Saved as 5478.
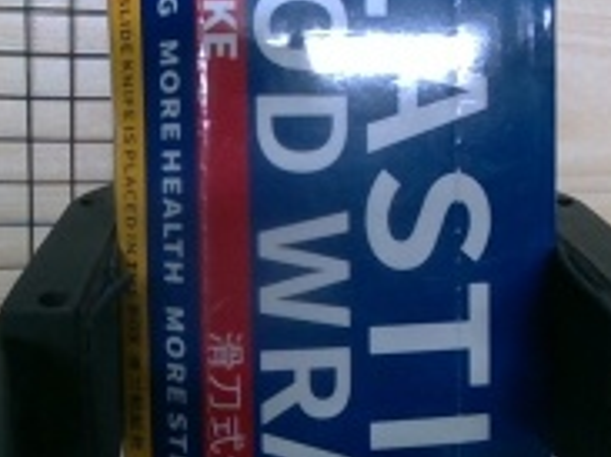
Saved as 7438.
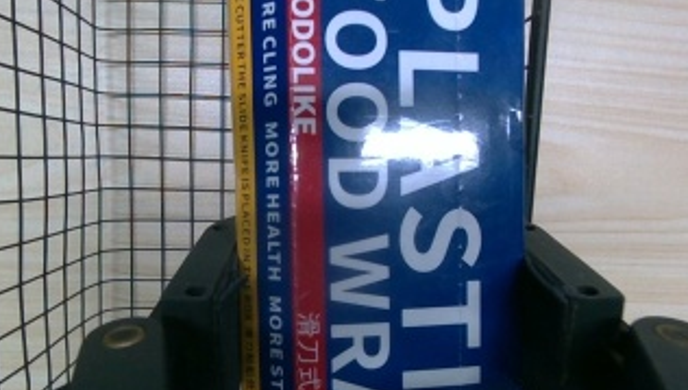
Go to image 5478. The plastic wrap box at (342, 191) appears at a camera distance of 0.08 m.
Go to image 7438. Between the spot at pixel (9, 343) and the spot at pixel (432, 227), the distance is 0.21 m.
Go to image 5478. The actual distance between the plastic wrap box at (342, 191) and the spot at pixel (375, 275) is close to 0.01 m.
